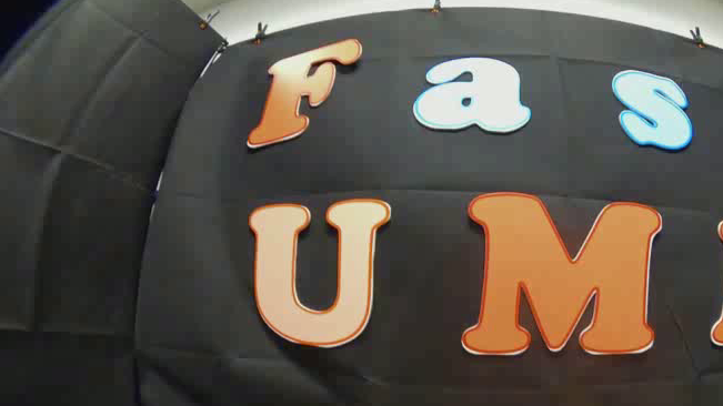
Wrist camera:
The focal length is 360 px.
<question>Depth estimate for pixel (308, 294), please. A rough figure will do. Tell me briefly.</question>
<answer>Measured from the camera, pixel (308, 294) is 69 cm away.</answer>
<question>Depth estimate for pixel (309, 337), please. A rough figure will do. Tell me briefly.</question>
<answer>Measured from the camera, pixel (309, 337) is 67 cm away.</answer>
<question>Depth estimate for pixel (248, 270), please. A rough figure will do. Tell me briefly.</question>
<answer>Measured from the camera, pixel (248, 270) is 74 cm away.</answer>
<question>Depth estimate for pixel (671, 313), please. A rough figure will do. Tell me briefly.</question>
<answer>Measured from the camera, pixel (671, 313) is 46 cm away.</answer>
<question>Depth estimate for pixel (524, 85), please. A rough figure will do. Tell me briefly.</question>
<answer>Measured from the camera, pixel (524, 85) is 68 cm away.</answer>
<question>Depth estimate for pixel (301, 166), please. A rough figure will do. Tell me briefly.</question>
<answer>Measured from the camera, pixel (301, 166) is 76 cm away.</answer>
